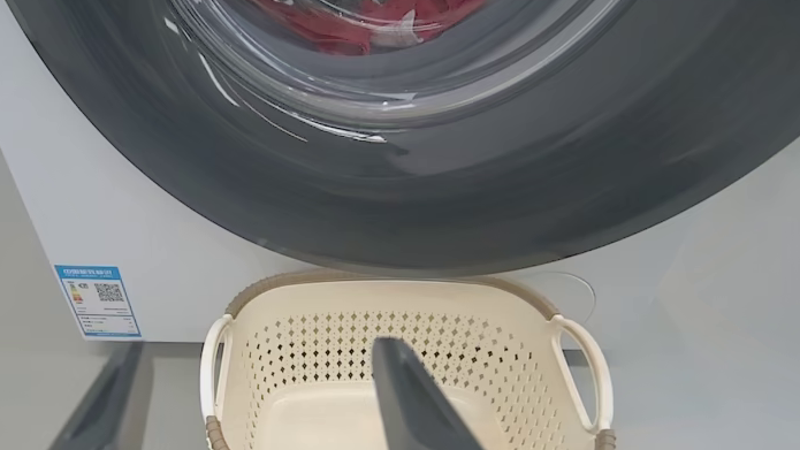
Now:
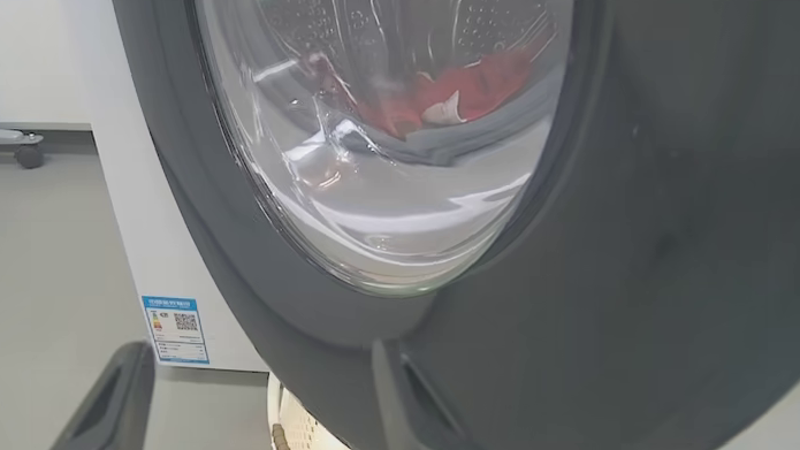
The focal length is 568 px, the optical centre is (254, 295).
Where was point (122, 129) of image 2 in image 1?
[8, 66]
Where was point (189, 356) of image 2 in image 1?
[117, 329]
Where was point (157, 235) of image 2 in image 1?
[66, 194]
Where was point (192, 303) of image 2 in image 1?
[114, 271]
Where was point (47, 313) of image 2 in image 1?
out of view
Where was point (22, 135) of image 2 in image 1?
out of view
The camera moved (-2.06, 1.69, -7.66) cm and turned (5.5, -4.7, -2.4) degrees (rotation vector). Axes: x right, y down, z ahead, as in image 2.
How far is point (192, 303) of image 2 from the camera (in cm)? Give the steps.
Same point in image 1: (114, 271)
Lens distortion: small
Corrected for the turn = (114, 271) rotated by (-5.5, 4.7, 2.4) degrees = (163, 321)
Disparity in x = 163 - 192 = -29 px
Pixels from centre = 163 - 254 = -91 px
Depth = (focal length * move right - pixels from centre * move ahead) / disparity = (568 * (-2.06) - (-91) * (-7.66)) / (-29) = (-1170.08 - 697.06) / (-29) = -1867.14 / (-29) = 64.4 cm
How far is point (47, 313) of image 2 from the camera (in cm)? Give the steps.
Same point in image 1: out of view, so can't triangulate
Depth ≈ 86.5 cm
